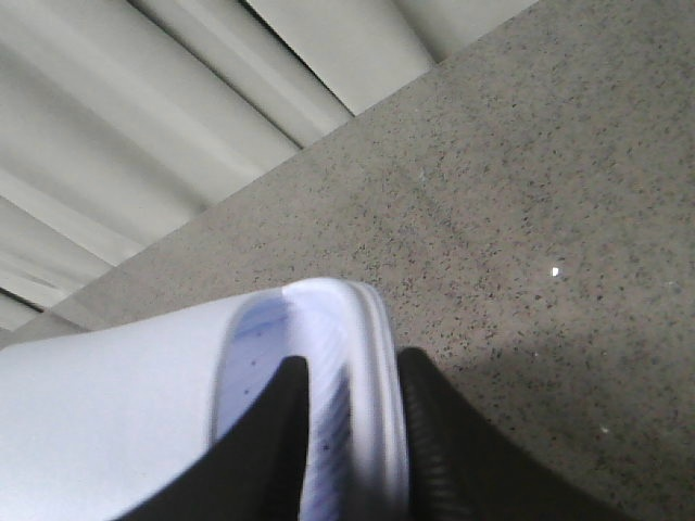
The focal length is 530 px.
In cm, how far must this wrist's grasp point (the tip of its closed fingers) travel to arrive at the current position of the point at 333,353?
1.1

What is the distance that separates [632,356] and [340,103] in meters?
0.395

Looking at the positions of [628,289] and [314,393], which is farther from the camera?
[628,289]

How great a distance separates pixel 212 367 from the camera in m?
0.134

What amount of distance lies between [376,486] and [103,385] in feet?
0.291

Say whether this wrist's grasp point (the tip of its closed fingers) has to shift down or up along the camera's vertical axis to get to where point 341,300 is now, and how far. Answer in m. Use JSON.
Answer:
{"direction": "up", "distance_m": 0.020}

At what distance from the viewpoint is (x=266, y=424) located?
0.279 feet

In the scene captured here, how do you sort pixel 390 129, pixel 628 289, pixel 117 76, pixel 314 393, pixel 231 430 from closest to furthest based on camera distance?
pixel 231 430 → pixel 314 393 → pixel 628 289 → pixel 390 129 → pixel 117 76

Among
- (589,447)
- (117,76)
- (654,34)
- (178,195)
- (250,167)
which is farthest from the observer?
(178,195)

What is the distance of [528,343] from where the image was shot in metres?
0.276

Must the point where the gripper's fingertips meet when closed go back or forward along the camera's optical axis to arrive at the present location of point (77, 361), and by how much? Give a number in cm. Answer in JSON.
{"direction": "forward", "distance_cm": 4.0}

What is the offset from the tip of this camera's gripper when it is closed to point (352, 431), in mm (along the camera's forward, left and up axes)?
(-14, 1, -3)

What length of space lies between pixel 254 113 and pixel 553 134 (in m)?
0.335

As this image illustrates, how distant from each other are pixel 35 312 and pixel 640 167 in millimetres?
982

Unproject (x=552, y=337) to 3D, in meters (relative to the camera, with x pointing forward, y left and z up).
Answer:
(0.269, -0.101, -0.044)

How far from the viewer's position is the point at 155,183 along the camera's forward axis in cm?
67.2

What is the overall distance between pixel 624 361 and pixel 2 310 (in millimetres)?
1018

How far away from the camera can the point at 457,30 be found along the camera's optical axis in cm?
49.7

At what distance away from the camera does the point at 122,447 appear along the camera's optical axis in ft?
0.441

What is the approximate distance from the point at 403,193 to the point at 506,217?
0.107 m

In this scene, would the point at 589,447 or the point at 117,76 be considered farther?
the point at 117,76

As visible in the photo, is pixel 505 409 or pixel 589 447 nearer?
pixel 589 447

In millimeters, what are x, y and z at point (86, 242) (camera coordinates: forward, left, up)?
(762, 378, 9)

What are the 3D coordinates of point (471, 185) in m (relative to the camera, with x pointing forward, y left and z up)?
(0.374, -0.084, 0.045)

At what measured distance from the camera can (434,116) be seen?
17.87 inches

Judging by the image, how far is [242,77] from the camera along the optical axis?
1.776 ft

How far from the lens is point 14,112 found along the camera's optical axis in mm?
594
